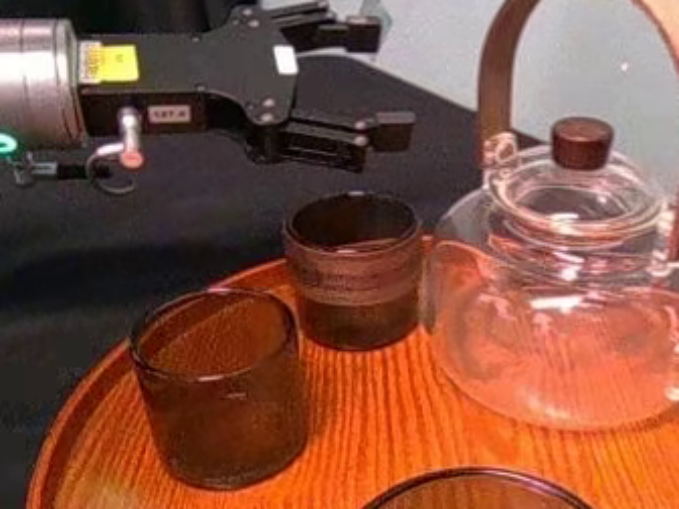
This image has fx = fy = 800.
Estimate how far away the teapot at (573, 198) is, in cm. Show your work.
Actual size: about 18.9 cm
Opposite edges: (506, 0), (647, 417)
Size in pixels = sqrt((647 - 506)^2 + (417 - 0)^2) = 440 px
Distance from the camera = focal length * actual size / size in pixels = 800 * 18.9 / 440 = 34.4 cm
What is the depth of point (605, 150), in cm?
33.7
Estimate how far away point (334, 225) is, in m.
0.439
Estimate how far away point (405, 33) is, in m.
0.796
